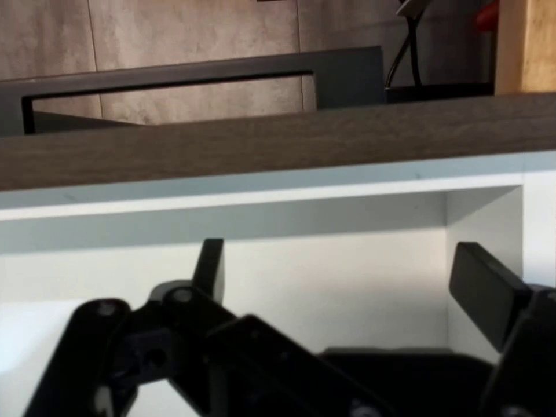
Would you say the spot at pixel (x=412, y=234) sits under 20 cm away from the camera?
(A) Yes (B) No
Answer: B
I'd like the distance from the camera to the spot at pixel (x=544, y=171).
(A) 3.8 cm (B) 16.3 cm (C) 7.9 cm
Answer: B
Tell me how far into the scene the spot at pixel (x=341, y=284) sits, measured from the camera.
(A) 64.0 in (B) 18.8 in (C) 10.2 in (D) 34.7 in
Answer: C
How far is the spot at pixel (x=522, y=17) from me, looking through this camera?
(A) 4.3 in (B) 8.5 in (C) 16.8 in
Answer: B
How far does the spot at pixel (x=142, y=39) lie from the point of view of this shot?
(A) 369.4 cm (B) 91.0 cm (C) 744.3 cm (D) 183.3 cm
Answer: B
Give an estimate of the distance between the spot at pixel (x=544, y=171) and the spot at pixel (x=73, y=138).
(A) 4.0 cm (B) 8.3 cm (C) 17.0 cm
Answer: C
